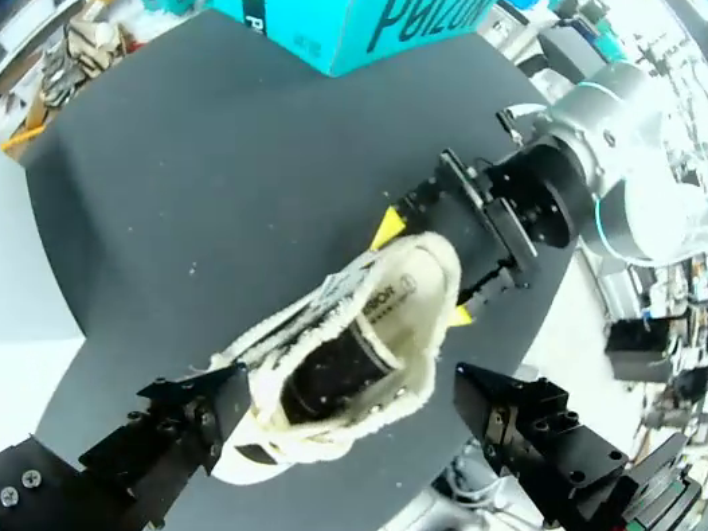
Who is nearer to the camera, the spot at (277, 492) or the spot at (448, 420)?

The spot at (277, 492).

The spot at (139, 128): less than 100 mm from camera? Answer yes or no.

No.

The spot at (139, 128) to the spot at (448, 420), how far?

453 mm.

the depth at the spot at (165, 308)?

201 mm.

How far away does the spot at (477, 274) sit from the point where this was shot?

285 mm.

